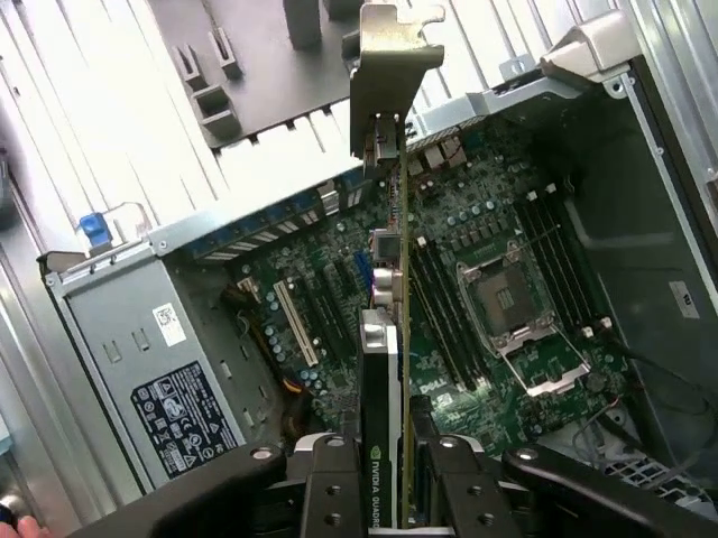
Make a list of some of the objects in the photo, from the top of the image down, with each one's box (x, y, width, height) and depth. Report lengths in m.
1. black plastic panel: [149, 0, 212, 147], 0.444 m
2. open metal computer case: [0, 1, 718, 530], 0.444 m
3. green motherboard: [231, 118, 396, 337], 0.437 m

